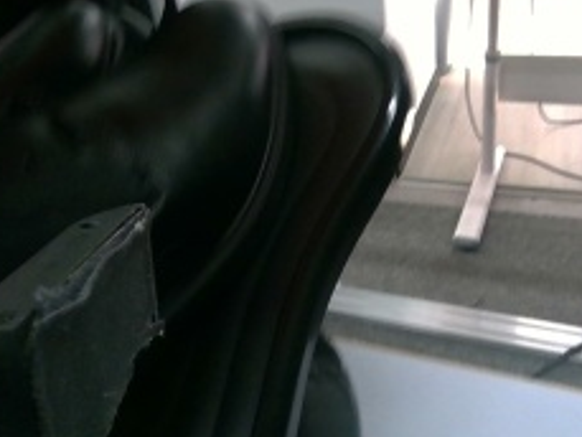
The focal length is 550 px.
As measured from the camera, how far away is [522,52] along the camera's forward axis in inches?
59.25

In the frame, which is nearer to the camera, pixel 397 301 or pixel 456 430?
pixel 456 430

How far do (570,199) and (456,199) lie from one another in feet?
1.07

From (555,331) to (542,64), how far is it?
743mm

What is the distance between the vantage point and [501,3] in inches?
54.47

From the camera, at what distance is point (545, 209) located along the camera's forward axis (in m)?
1.51

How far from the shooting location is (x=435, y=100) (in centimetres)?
215.2

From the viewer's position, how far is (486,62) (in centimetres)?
148.0

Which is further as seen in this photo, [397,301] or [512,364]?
[397,301]

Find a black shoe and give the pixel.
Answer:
(219, 148)

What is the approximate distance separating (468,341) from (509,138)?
935 millimetres

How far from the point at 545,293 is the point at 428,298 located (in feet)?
0.90

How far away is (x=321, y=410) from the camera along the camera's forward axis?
346 millimetres

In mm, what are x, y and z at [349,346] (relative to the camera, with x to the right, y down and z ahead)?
(43, 93, 404)

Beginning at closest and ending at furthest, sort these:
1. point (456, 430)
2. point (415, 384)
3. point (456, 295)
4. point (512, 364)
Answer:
1. point (456, 430)
2. point (415, 384)
3. point (512, 364)
4. point (456, 295)

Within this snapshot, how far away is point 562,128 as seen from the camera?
6.066 feet

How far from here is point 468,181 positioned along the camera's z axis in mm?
1688

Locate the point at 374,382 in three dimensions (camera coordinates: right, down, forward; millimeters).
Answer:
(58, 111, 377)
